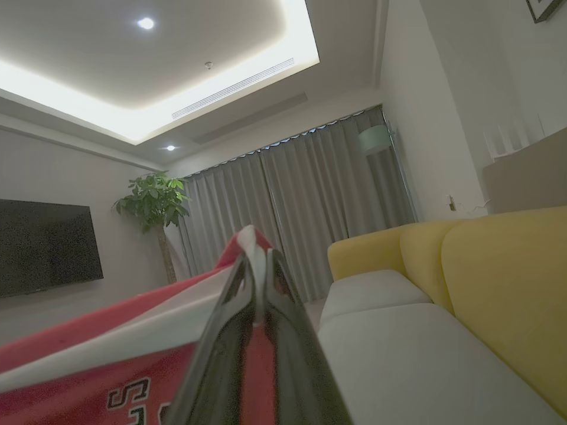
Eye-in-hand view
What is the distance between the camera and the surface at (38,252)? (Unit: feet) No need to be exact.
7 ft
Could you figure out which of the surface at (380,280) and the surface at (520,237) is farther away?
the surface at (380,280)
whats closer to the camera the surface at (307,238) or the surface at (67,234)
the surface at (67,234)
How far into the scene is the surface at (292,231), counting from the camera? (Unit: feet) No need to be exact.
12 ft
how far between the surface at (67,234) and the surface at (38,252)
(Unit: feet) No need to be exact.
1 ft
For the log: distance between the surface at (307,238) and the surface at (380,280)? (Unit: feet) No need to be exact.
5 ft
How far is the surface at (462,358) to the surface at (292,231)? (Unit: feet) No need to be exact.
10 ft
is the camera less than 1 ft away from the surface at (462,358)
no
